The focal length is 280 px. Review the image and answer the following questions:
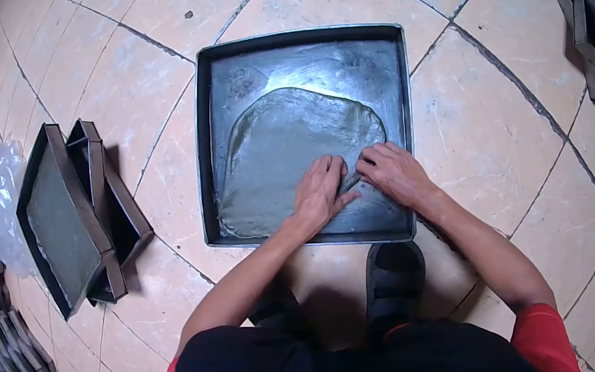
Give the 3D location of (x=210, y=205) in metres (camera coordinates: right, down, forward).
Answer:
(-0.187, 0.039, 0.570)

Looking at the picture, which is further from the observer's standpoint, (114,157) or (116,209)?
(114,157)

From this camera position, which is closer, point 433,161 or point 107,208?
point 433,161

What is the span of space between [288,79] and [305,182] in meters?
0.22

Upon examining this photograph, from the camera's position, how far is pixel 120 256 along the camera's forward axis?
0.58 meters

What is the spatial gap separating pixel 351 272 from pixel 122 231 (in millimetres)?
550

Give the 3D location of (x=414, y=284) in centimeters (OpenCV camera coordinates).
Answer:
(22.8, 19.2, 48.3)

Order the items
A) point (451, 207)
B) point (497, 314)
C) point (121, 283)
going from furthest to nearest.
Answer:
point (121, 283)
point (497, 314)
point (451, 207)

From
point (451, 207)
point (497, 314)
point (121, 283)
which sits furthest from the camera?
point (121, 283)

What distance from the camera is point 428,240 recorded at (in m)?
0.51

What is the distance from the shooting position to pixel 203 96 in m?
0.53

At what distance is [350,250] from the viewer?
539 millimetres

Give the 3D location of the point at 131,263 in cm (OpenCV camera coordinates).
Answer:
(-47.1, 19.9, 64.9)

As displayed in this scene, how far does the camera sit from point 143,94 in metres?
0.58

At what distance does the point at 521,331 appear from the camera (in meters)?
0.20

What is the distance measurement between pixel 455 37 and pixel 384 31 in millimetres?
161

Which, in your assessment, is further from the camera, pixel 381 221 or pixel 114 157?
pixel 114 157

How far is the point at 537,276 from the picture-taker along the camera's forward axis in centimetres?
25.9

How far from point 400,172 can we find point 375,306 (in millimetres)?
265

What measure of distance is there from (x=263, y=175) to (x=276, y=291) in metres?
0.26

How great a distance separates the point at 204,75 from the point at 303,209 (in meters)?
0.35

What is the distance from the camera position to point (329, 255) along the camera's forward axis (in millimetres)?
550

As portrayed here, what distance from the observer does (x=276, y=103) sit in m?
0.53
